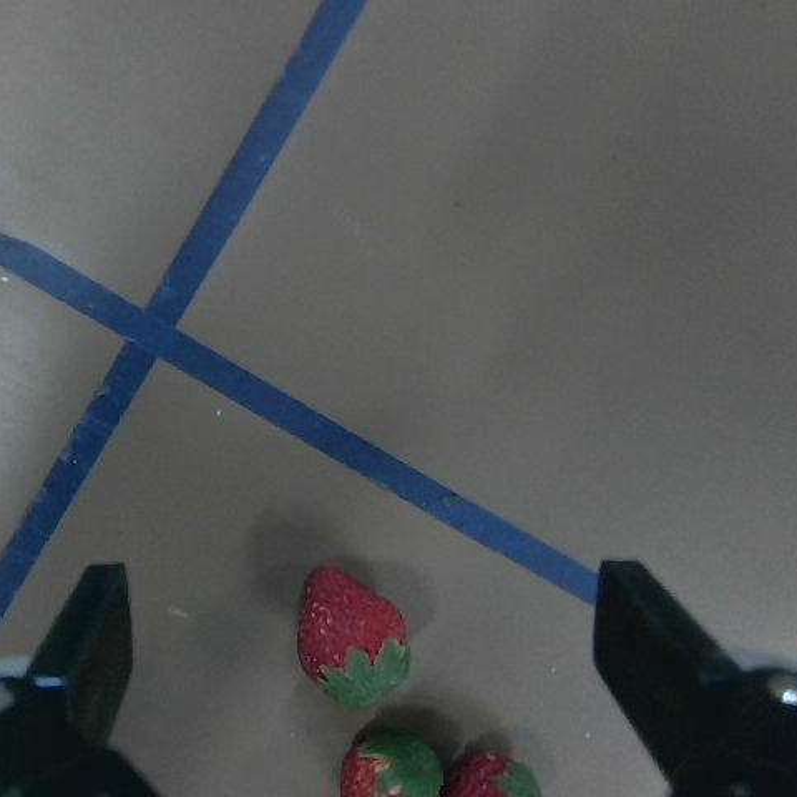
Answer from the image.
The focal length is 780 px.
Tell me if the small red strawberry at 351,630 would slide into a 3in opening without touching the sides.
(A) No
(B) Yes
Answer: (B) Yes
